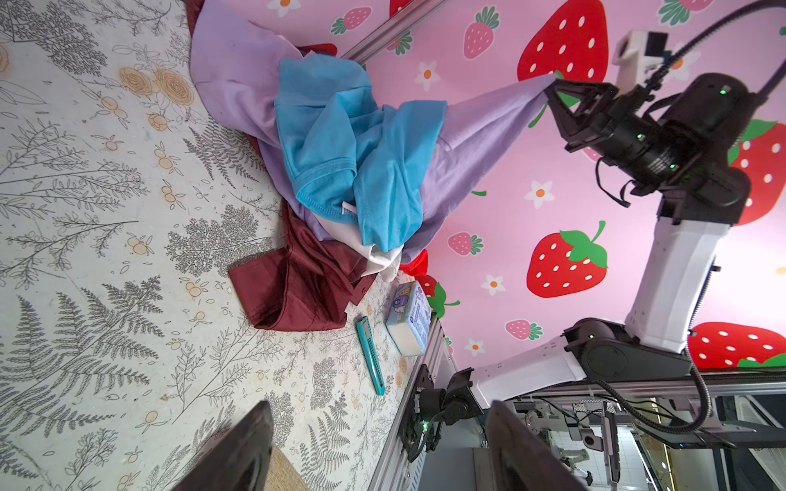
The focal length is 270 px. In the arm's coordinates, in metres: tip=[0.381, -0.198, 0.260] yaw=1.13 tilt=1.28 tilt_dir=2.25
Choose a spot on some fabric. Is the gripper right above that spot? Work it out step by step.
Fabric: pixel (358, 150)
Where the gripper would land: (113, 433)
Offset right in the picture ≈ 0.084 m
Offset up in the picture ≈ 0.290 m
Picture right, in the arm's axes = (cos(yaw), sin(yaw)) = (cos(1.13), sin(1.13)) = (0.427, 0.904)
Picture up, in the arm's axes = (-sin(yaw), cos(yaw)) = (-0.904, 0.427)
Move = offset right × picture right + offset up × picture up = 0.084 × (0.427, 0.904) + 0.290 × (-0.904, 0.427) = (-0.226, 0.200) m
New position = tip + move = (0.381, -0.198) + (-0.226, 0.200) = (0.155, 0.002) m
Length of the move = √((-0.226)² + 0.200²) = 0.302 m
Lined up (within 0.02 m)? 0.302 ≥ 0.02, so no
